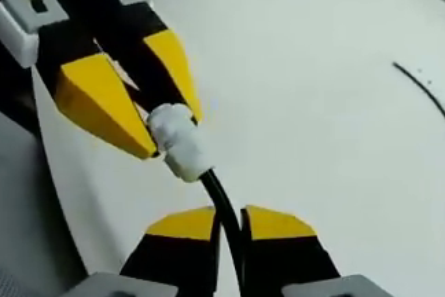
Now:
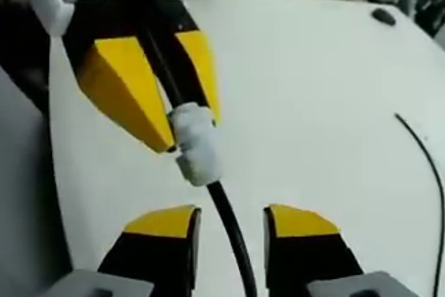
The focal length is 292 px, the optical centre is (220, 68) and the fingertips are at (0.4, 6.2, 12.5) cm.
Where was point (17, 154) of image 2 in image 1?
[17, 178]
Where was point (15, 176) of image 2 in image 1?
[19, 198]
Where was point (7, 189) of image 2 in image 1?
[13, 214]
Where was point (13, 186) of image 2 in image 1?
[18, 210]
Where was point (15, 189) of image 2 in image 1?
[21, 212]
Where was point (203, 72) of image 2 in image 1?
[176, 70]
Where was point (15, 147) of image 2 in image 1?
[14, 172]
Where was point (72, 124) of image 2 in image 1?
[64, 138]
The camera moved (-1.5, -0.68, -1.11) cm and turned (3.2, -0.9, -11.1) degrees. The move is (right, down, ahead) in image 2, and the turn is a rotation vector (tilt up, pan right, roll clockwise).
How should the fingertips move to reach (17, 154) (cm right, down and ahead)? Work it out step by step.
Same point in image 1: (17, 178)
Lens distortion: too large to triangulate
Depth ~ 25.2 cm
Right of the camera ~ -22.3 cm
Down from the camera ~ 9.5 cm
From the fingertips = (right, down, depth) - fingertips = (-22.3, 9.5, 25.2) - (0.4, 6.2, 12.5) = (-22.7, 3.3, 12.7) cm
Between the fingers? no
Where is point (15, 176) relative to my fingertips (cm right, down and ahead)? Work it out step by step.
Same point in image 1: (19, 198)
Lens distortion: too large to triangulate
Depth ~ 23.5 cm
Right of the camera ~ -21.5 cm
Down from the camera ~ 11.4 cm
From the fingertips = (right, down, depth) - fingertips = (-21.5, 11.4, 23.5) - (0.4, 6.2, 12.5) = (-21.9, 5.2, 11.0) cm
Between the fingers? no
